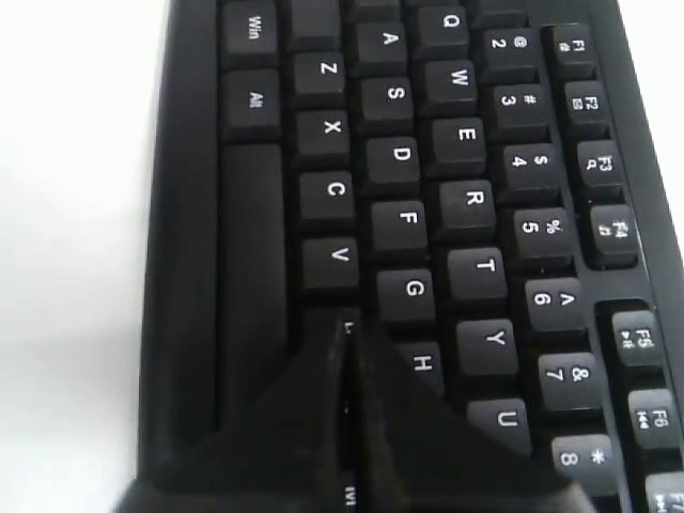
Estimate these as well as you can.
In my own camera frame, to point at the keyboard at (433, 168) I have to go up.
Aligning the TCP with the keyboard requires a shift to the right.
The along-axis distance from the fingertips to the keyboard works out to 4 centimeters.
